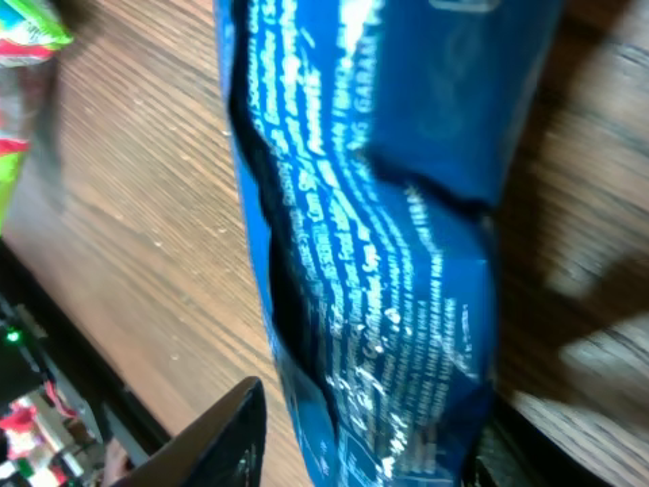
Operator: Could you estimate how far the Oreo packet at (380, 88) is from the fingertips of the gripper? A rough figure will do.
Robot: 3in
